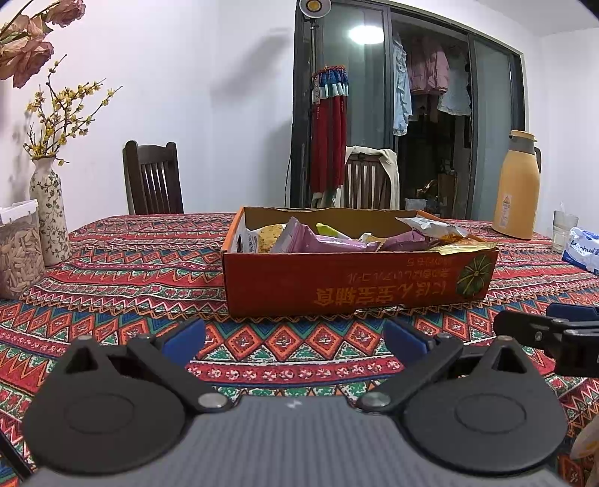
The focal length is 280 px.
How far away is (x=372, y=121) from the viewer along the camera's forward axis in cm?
199.4

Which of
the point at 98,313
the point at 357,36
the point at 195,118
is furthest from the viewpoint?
the point at 357,36

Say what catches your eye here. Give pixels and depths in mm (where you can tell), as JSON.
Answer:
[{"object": "orange thermos", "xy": [515, 195], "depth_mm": 591}, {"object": "shallow red cardboard box", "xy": [356, 281], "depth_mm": 268}, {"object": "flowered vase", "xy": [49, 217]}, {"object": "tissue pack", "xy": [584, 248]}, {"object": "glass", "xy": [563, 230]}]

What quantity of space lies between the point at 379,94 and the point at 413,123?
1.702 m

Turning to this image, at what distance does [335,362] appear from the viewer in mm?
215

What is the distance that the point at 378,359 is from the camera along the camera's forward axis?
0.714 feet

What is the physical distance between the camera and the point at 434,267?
0.272 meters

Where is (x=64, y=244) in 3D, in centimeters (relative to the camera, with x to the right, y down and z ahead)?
(-41.8, -0.9, 37.7)

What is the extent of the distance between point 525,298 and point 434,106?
10.832 ft

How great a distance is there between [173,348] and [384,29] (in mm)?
2576

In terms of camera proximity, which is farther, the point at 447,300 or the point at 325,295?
the point at 447,300

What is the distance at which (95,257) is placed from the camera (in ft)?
1.318

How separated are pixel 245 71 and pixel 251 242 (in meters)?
1.858

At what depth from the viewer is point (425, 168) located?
3596 millimetres

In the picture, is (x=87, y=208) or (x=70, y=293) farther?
(x=87, y=208)

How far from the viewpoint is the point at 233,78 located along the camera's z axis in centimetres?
168.4

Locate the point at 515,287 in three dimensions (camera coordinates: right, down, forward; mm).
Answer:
(340, 59, 333)

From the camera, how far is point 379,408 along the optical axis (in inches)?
2.21
